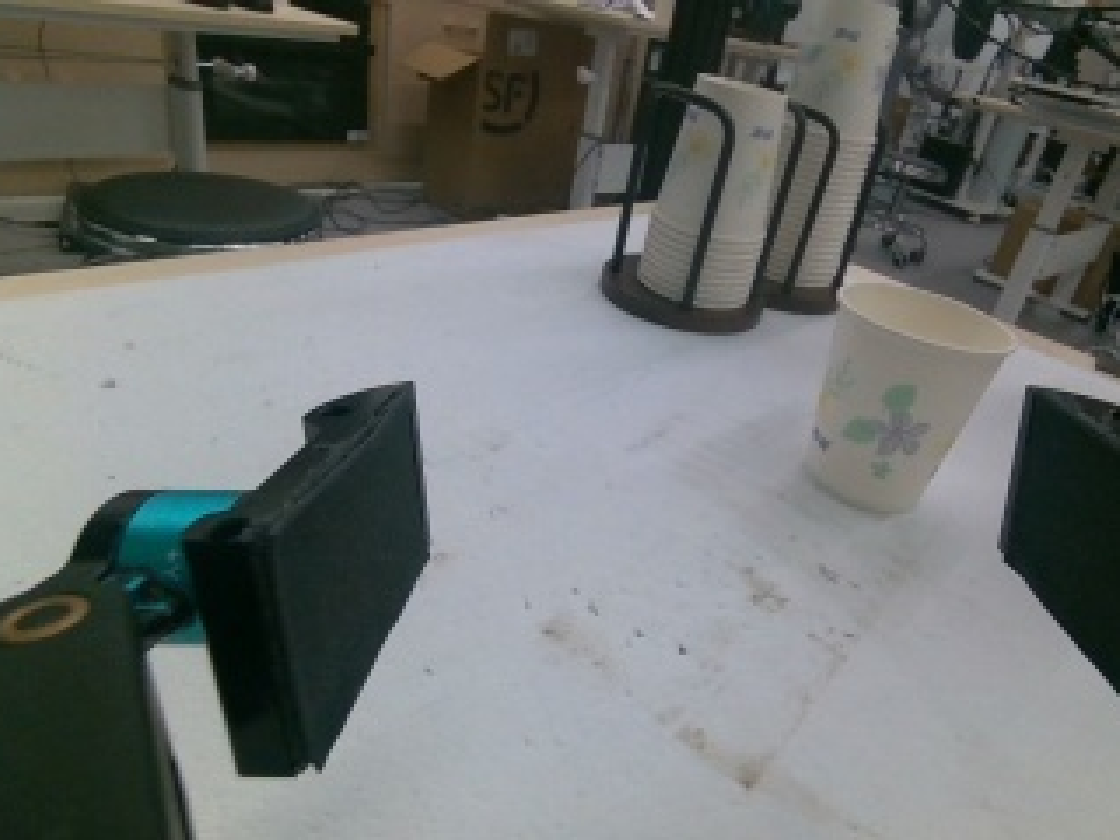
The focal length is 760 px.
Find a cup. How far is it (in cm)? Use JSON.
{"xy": [918, 355], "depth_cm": 28.0}
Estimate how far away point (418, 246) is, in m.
0.496
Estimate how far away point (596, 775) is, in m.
0.187
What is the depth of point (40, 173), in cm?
189.8
